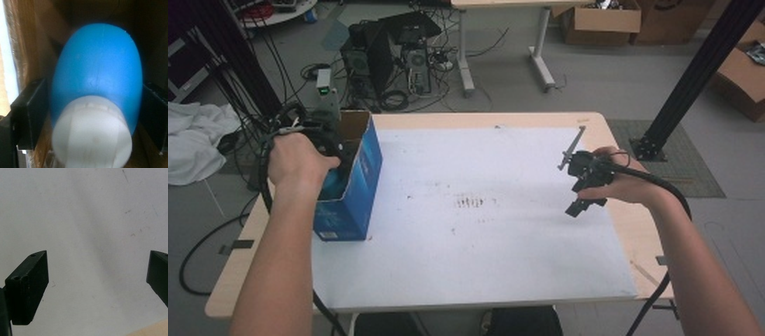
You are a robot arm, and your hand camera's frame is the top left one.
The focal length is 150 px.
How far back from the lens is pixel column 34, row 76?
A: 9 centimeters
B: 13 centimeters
A
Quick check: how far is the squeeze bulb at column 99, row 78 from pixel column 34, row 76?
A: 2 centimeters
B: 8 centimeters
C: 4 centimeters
C
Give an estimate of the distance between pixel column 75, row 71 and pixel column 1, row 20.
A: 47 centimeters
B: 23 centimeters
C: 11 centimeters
B
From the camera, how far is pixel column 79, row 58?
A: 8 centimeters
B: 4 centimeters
A
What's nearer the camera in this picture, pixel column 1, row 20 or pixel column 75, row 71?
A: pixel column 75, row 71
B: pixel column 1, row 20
A
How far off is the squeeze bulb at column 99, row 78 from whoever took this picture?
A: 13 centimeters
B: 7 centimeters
B
